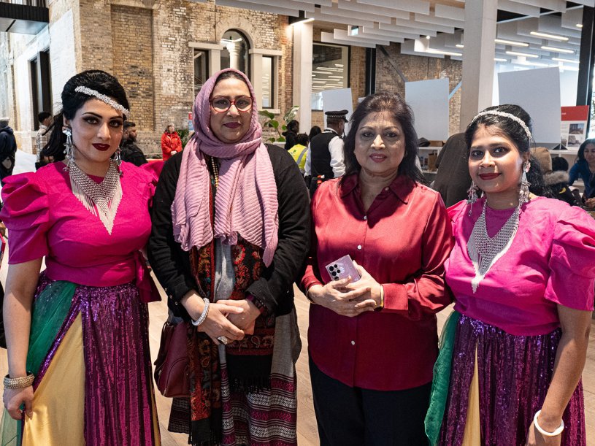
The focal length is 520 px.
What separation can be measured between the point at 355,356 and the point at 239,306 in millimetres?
392

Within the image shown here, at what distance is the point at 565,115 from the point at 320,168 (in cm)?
391

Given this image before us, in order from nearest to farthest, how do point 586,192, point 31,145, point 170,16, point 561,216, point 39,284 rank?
point 561,216 < point 39,284 < point 586,192 < point 170,16 < point 31,145

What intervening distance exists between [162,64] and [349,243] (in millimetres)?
12773

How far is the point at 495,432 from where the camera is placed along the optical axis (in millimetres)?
1510

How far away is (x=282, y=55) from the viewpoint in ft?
48.5

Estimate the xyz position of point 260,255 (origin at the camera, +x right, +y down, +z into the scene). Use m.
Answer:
(-0.12, 0.11, 1.69)

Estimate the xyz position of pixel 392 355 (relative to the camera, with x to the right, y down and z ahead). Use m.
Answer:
(0.29, 0.41, 1.62)

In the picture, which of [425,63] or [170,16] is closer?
[170,16]

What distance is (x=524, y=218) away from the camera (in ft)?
4.89

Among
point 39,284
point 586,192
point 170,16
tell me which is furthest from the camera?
point 170,16

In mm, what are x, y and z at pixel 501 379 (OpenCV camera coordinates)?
(583, 445, 1491)

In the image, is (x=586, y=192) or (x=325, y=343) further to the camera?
(x=586, y=192)

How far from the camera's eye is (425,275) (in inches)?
63.3

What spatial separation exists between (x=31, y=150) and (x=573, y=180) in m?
15.0

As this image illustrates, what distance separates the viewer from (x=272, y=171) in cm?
172

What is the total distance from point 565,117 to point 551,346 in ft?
23.6

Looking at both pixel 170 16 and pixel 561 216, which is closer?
pixel 561 216

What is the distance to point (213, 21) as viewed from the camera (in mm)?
13834

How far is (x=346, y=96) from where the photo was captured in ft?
34.4

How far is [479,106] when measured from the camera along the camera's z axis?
7512 millimetres

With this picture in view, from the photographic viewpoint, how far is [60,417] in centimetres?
162

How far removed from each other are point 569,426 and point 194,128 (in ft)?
4.84
